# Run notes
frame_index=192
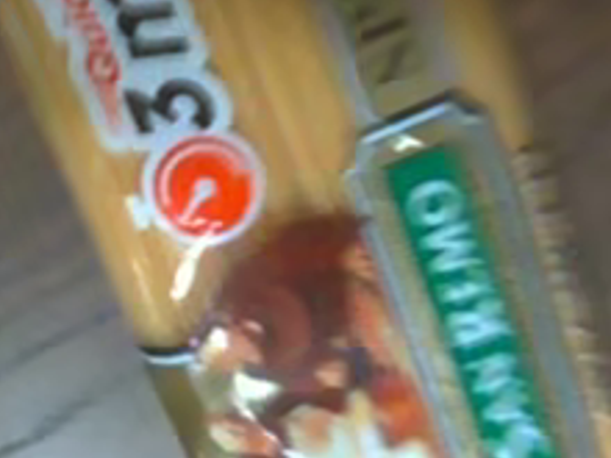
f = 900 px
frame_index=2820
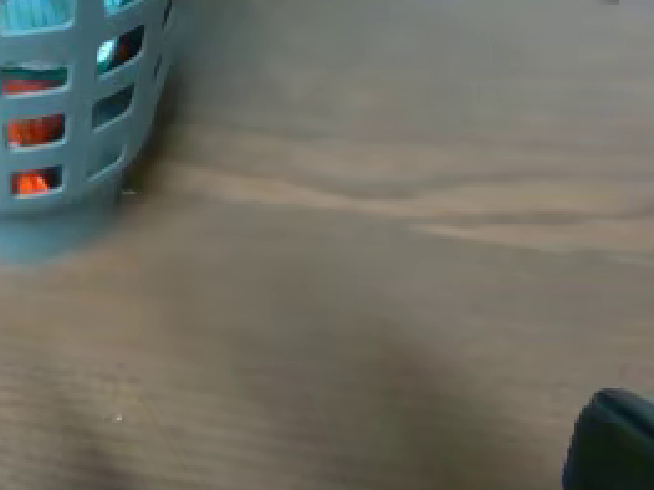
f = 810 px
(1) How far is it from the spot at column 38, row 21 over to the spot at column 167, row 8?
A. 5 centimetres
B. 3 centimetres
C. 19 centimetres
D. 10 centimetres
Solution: A
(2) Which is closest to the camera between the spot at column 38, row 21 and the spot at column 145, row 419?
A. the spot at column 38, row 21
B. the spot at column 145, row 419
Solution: A
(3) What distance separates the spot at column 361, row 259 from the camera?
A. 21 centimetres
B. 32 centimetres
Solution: B
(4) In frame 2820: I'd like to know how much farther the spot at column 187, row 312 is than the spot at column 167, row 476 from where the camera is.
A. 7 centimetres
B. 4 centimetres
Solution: B
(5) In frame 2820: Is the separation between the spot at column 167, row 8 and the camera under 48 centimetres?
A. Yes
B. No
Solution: A
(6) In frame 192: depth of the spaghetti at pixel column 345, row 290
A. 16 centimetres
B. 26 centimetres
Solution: A
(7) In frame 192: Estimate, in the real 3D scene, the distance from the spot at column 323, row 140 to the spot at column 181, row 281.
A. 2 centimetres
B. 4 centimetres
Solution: B
